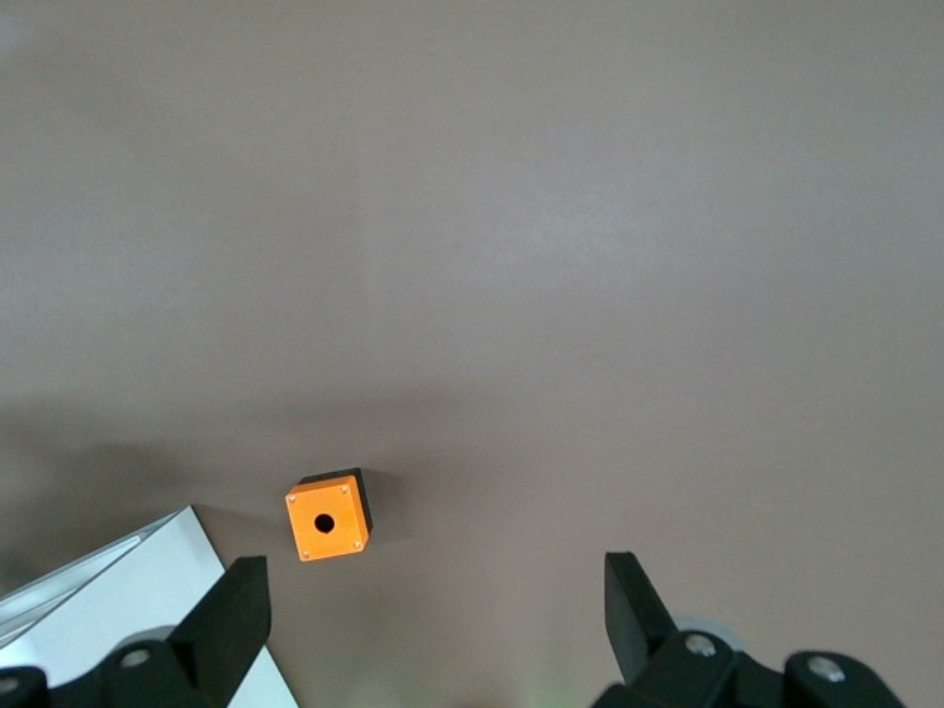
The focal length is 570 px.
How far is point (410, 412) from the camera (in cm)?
67.1
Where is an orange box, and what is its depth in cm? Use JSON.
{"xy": [329, 512], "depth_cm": 62.0}
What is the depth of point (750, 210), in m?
0.639
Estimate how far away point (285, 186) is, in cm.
64.4
